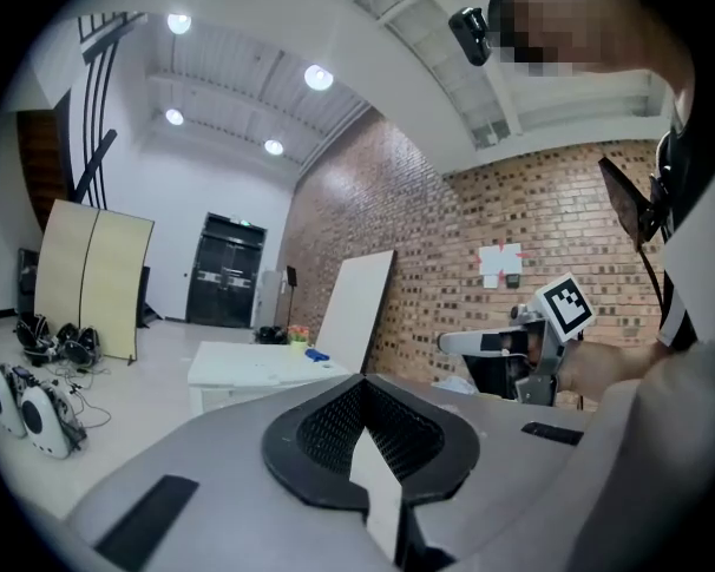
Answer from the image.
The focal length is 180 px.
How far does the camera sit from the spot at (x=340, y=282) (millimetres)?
2308 mm
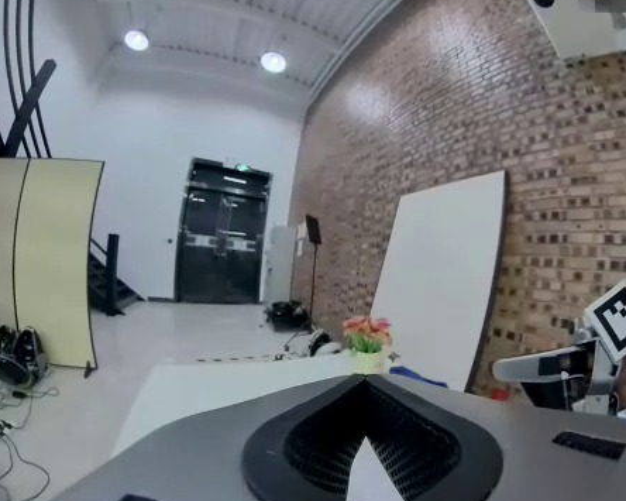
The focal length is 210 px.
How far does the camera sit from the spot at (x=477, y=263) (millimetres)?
902 mm
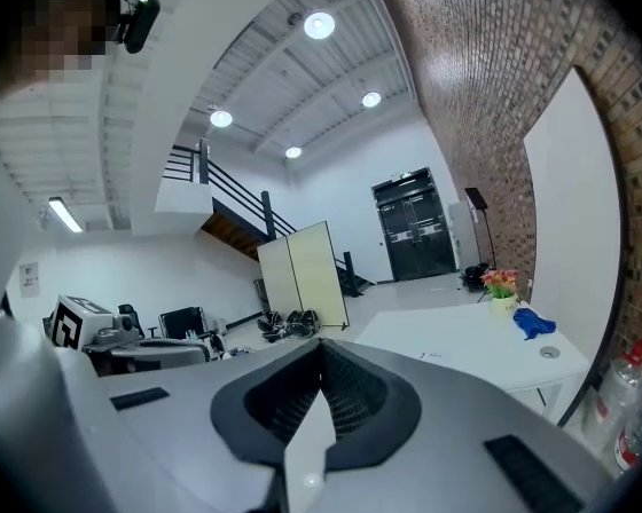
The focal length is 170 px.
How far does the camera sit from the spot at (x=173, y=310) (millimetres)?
2987 mm
